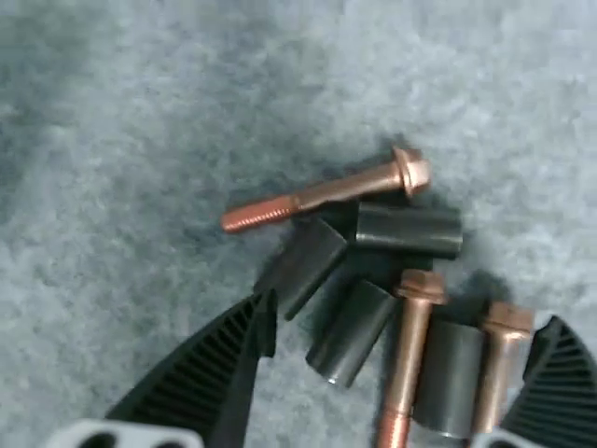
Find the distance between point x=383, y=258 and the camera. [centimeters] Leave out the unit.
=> 14.7
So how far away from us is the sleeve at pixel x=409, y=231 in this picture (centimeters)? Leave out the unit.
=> 13.4
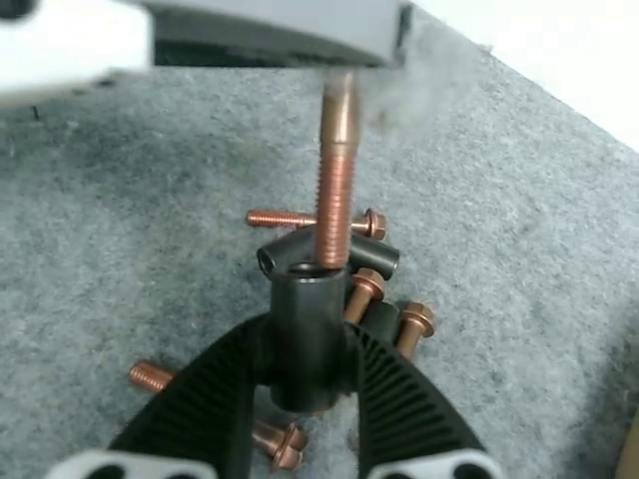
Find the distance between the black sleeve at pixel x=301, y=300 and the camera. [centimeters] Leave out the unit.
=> 10.7
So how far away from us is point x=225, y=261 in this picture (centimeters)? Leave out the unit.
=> 21.4
